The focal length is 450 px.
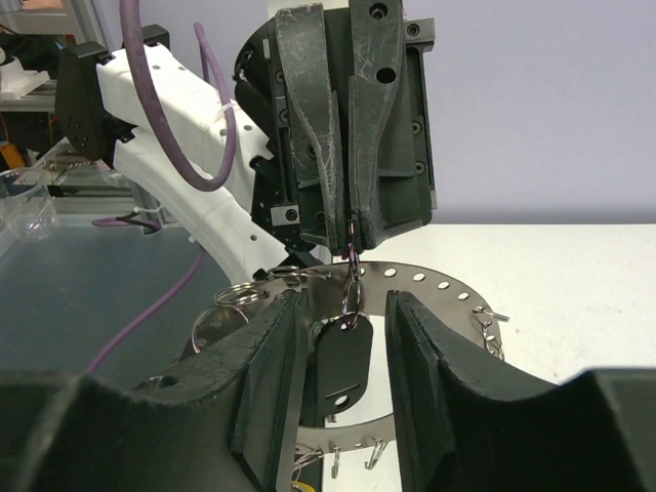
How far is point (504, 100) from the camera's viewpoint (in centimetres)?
61.1

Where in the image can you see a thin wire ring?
[352, 269]

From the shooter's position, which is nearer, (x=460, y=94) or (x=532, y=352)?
(x=532, y=352)

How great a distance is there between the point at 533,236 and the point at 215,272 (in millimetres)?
505

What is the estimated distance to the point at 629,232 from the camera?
2.328 feet

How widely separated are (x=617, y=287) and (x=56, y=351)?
0.759 metres

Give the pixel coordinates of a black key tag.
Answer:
(342,359)

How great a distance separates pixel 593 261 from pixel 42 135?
141.8 centimetres

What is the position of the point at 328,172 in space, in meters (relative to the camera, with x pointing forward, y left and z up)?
(0.148, 0.000, 0.024)

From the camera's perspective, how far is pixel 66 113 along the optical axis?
1.406 ft

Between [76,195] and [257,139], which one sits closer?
[257,139]

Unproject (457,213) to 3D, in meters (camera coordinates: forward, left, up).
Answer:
(0.746, -0.221, 0.055)

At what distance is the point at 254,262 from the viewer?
1.434ft

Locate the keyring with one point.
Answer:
[437,283]

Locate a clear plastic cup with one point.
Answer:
(22, 205)

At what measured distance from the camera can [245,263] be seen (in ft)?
1.429

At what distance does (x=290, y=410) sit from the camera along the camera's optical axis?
113 mm

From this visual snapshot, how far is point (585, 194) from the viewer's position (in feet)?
2.325

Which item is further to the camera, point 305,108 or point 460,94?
point 460,94

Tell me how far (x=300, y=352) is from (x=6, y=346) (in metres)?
0.594

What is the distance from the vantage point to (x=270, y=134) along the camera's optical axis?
0.318m
